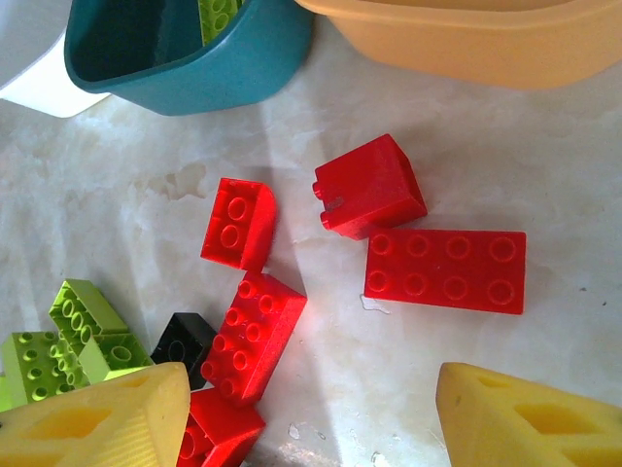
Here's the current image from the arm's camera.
Of left or right, which half of the picture lacks the part of the teal container at pixel x=139, y=51?
=> right
Nudging the teal container at pixel x=139, y=51 so it sits further from the image's vertical centre line means moving it which way, right or left?
=> left
